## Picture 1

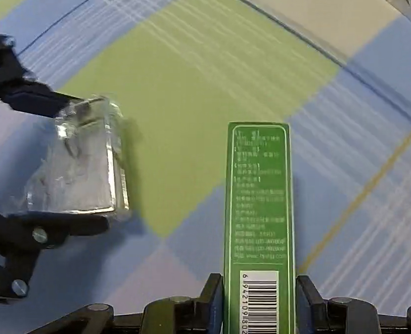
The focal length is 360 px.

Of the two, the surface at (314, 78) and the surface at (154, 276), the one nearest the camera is the surface at (154, 276).
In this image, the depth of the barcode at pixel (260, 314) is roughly 0.11 metres.
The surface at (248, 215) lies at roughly 0.12 metres from the camera.
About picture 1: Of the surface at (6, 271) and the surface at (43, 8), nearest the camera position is the surface at (6, 271).
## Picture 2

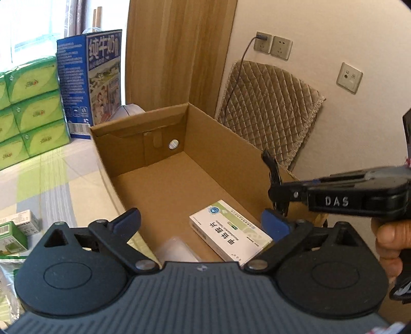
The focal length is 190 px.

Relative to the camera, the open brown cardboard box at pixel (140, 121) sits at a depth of 0.33 metres.
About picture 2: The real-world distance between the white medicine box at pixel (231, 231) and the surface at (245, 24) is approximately 0.84 metres.
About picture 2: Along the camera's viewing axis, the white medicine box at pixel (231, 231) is 0.28 metres out.
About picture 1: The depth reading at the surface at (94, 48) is 0.28 metres.
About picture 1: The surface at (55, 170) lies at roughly 0.20 metres from the camera.
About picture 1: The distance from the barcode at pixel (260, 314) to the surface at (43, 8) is 0.34 metres.
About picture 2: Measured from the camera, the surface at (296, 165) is 0.77 metres away.
